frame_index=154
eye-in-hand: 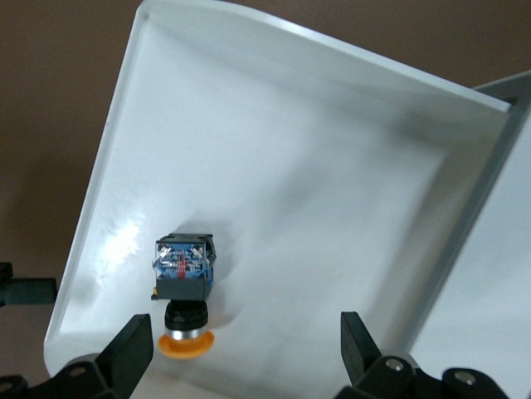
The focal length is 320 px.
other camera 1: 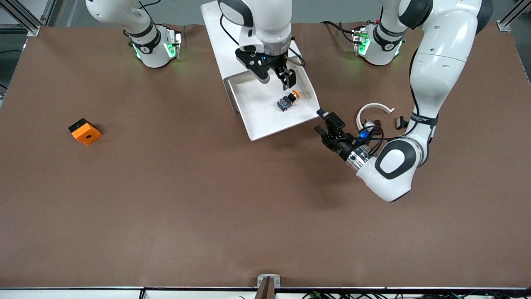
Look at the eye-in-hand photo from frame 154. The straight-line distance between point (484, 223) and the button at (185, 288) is twenty centimetres.
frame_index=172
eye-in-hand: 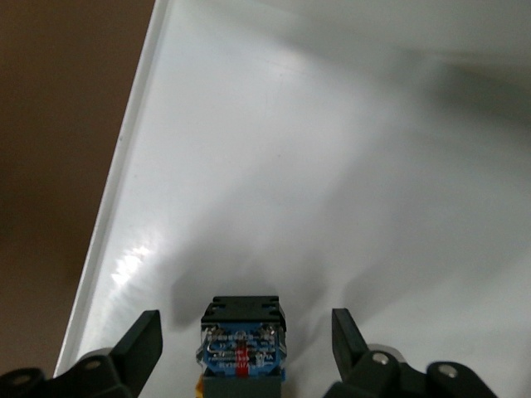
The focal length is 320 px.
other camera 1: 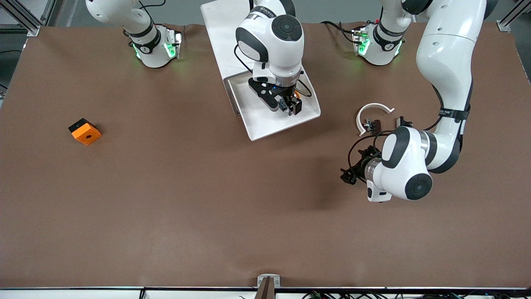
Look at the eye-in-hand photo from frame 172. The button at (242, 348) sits fourteen centimetres from the camera.
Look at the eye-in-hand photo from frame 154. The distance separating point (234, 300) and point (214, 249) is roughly five centimetres.
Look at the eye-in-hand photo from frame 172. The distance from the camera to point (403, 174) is sixteen centimetres.
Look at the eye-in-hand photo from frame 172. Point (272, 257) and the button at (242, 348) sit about five centimetres from each other.
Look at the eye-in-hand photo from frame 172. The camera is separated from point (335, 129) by sixteen centimetres.
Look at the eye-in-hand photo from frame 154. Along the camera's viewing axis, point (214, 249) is twenty-four centimetres out.
